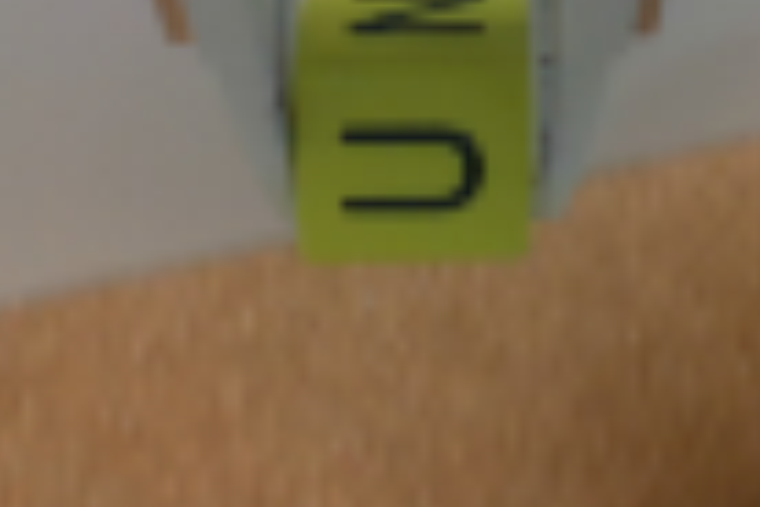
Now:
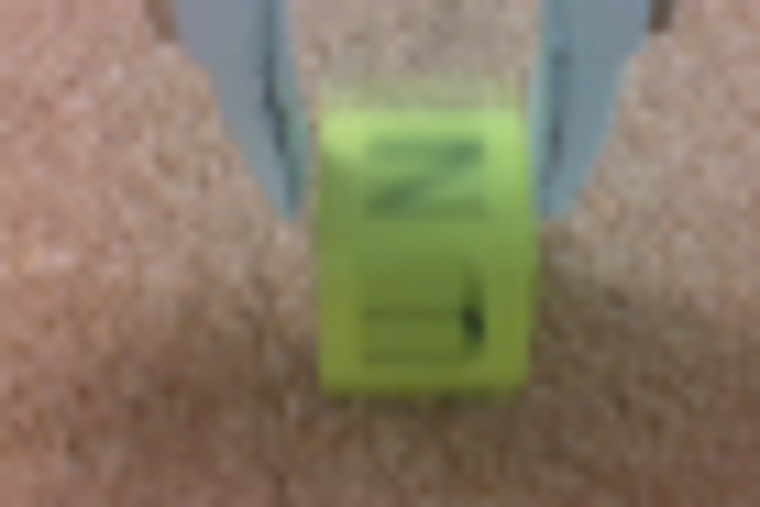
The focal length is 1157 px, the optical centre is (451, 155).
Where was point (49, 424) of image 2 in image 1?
out of view
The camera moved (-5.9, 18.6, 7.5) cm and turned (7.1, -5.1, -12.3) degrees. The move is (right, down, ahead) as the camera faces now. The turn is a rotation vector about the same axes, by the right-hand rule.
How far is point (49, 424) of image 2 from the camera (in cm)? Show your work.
In image 1: out of view, so can't triangulate
Estimated depth: about 19.3 cm
